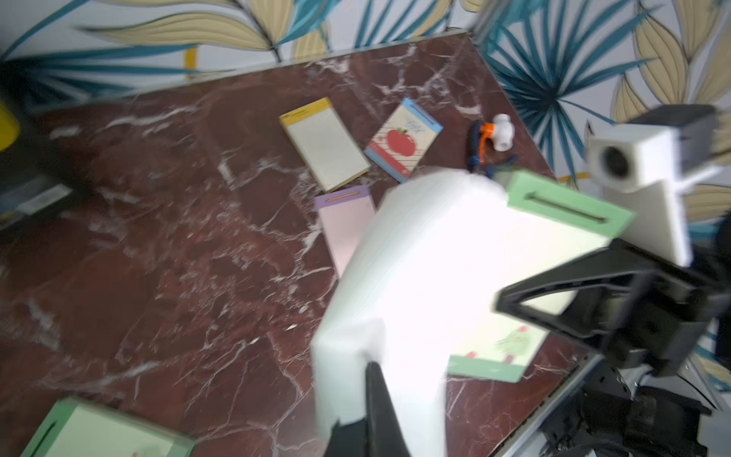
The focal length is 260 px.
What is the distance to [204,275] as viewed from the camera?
1.172 feet

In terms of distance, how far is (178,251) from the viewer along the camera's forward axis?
35.8cm

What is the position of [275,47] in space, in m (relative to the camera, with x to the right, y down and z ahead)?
(-0.167, -0.318, 0.481)

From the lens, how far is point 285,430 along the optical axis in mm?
331

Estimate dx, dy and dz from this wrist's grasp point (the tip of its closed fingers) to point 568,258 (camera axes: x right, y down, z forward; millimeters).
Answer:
(129, -32, 66)

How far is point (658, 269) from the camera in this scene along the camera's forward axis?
153 mm

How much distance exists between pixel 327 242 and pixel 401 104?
30.0cm

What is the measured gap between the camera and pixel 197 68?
1.454ft

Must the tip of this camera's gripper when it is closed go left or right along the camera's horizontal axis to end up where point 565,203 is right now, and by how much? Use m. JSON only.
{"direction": "right", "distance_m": 0.117}

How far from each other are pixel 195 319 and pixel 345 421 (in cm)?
35.8

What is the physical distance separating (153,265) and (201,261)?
0.191 feet

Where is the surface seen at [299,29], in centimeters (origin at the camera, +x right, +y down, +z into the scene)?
(-12.0, -34.5, 47.6)

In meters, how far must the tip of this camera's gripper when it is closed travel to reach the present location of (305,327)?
0.300

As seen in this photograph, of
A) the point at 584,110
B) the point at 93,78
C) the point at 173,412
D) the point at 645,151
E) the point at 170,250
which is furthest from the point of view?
the point at 584,110

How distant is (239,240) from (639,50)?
2.483 ft

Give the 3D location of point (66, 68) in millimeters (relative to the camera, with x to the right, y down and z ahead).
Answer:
(-415, -208, 356)

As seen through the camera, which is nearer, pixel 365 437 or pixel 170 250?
pixel 365 437

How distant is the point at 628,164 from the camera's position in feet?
0.474

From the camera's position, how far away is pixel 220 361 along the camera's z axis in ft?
1.099

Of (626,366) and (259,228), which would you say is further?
(259,228)

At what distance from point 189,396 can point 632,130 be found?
0.478 m

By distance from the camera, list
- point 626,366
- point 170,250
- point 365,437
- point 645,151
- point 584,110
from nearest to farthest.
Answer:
point 365,437 < point 645,151 < point 626,366 < point 170,250 < point 584,110

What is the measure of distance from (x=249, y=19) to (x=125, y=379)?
51.4 cm

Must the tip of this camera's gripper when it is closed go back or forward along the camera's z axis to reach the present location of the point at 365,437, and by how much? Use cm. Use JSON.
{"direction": "back", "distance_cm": 3.1}

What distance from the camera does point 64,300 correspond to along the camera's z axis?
31.3cm

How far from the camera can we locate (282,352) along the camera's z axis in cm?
35.5

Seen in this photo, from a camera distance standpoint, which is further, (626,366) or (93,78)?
(93,78)
